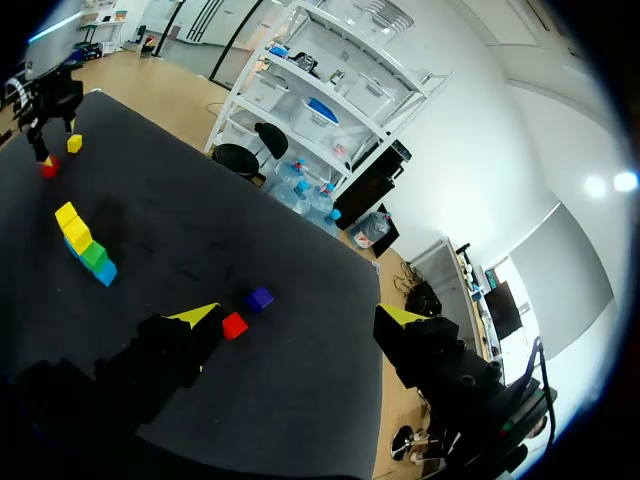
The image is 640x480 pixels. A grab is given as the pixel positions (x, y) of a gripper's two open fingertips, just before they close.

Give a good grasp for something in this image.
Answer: [[247, 289], [266, 313]]

